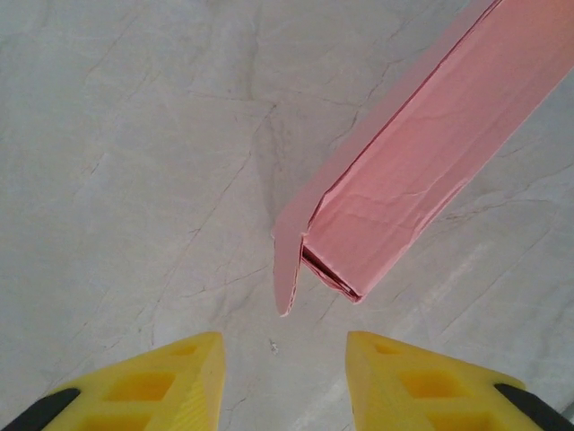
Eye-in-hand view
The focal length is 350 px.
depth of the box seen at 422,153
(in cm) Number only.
13.3

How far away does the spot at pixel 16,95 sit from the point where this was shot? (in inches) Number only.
9.2

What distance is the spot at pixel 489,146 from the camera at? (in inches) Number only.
5.3

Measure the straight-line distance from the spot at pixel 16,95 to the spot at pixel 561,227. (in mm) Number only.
376

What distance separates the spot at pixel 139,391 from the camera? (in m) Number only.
0.072

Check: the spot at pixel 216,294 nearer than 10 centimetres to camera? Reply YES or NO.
NO

